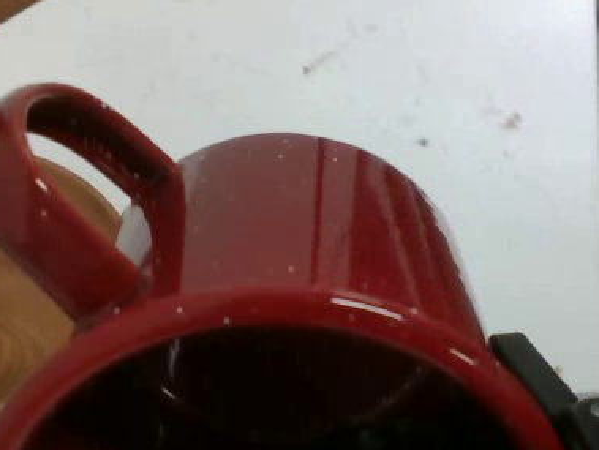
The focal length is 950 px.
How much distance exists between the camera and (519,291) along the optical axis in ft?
1.351

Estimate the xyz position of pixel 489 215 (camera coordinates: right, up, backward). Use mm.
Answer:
(86, 4, -433)

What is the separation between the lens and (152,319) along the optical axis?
12.9 centimetres

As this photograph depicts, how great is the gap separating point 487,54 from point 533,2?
0.048m

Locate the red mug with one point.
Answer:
[305, 243]

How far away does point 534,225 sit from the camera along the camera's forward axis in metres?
0.432

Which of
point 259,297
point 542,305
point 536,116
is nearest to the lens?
point 259,297

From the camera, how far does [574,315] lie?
406mm

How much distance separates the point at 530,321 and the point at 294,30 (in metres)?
0.193

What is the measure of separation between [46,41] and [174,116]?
0.077 m

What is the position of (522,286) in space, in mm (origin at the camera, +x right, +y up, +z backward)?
(97, -27, -413)

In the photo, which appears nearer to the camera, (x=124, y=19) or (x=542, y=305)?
(x=542, y=305)

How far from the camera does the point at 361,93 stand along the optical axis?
0.470 metres

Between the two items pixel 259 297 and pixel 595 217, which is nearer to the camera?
pixel 259 297

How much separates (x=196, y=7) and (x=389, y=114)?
4.56 inches

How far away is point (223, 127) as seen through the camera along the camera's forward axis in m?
0.454

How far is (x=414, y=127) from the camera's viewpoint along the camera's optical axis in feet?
1.509

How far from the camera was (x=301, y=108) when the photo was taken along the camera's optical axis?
46.3 cm
